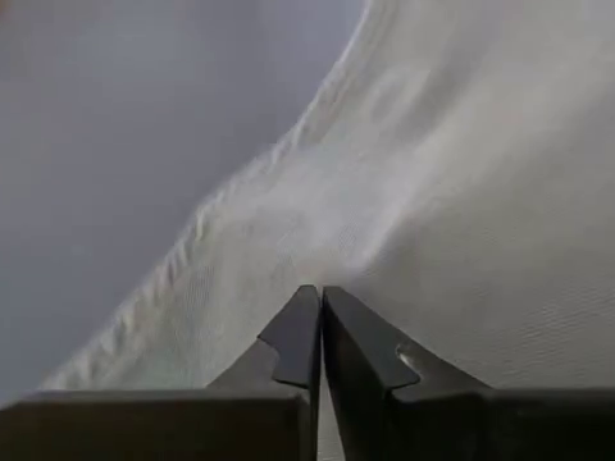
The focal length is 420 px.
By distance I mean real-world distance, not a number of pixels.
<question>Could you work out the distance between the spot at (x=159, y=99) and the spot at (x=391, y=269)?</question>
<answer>163mm</answer>
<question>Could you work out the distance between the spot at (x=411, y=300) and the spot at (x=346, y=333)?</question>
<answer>81mm</answer>
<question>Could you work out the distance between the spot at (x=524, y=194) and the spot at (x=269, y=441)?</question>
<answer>159mm</answer>
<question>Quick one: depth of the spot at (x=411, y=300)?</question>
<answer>153mm</answer>
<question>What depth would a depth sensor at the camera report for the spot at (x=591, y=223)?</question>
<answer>157mm</answer>
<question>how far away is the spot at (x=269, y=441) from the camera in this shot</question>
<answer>36mm</answer>
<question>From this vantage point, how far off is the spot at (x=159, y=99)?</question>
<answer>231mm</answer>
